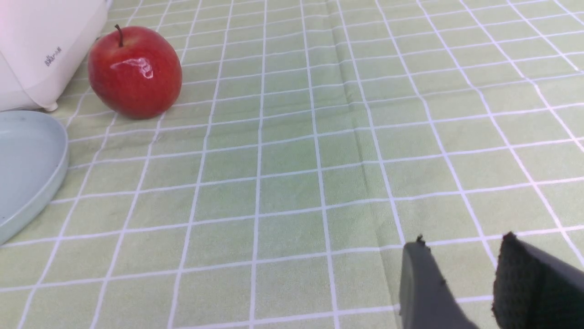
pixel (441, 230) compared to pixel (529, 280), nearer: pixel (529, 280)
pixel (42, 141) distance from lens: 38.5 cm
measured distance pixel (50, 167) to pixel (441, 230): 32.0 cm
